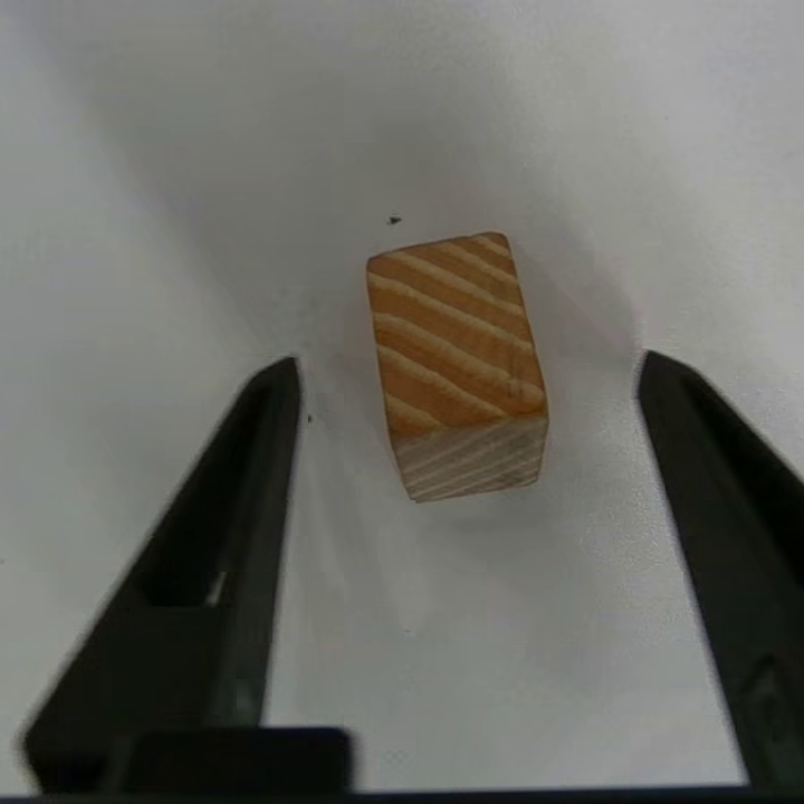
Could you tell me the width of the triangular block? 2.5 centimetres
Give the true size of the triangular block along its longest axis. 4.7 centimetres
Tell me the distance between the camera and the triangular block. 11.4 centimetres
